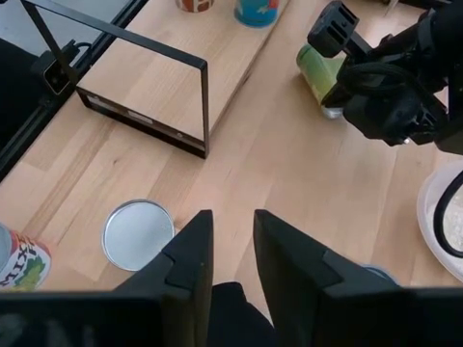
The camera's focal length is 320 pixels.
**Question:** How far would my fingertips travel in a straight line to get to the blue-lidded can, in cm? Tell me briefly.
**Answer:** Something like 42.9 cm.

